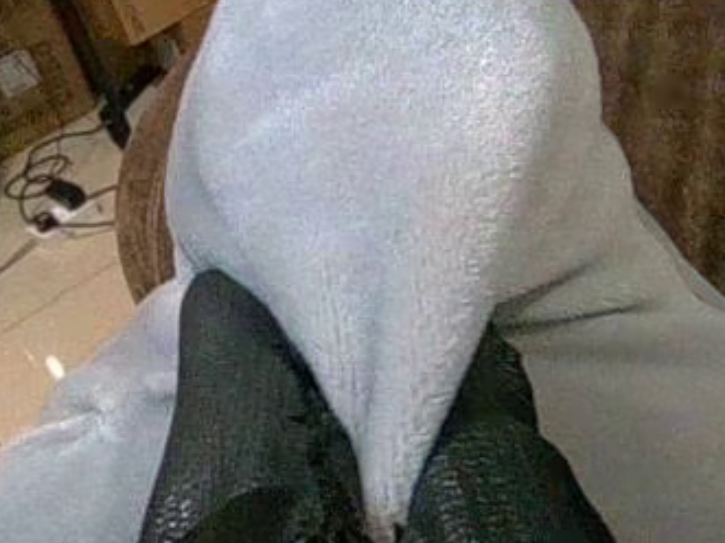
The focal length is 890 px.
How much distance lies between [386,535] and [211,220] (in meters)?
0.036

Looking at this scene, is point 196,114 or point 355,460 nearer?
point 355,460

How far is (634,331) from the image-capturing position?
10.9cm

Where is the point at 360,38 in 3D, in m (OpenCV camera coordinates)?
(0.000, -0.021, 0.079)

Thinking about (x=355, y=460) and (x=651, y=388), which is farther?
(x=651, y=388)

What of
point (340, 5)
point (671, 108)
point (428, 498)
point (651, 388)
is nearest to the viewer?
point (428, 498)

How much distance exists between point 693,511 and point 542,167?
56 mm

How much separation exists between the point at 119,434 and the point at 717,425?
0.072 meters

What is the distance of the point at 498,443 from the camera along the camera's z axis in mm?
63

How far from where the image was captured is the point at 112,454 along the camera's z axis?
0.107 metres

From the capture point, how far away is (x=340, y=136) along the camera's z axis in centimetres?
7.6

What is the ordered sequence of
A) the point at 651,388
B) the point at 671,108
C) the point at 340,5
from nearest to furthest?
1. the point at 340,5
2. the point at 651,388
3. the point at 671,108

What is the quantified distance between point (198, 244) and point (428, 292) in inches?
1.20

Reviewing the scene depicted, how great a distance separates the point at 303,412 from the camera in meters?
0.065

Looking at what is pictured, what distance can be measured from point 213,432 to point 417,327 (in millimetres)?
17

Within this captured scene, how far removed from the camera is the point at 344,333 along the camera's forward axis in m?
0.070

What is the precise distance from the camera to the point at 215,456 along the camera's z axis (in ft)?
0.206

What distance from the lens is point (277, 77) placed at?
8.3 centimetres

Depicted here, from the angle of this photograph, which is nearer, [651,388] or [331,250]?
[331,250]

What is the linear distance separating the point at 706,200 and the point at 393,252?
0.514 metres

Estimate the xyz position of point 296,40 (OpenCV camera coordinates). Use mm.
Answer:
(-6, -22, 83)

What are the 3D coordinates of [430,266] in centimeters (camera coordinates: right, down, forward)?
(0.5, 0.0, 6.8)

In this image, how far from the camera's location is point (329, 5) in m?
0.083
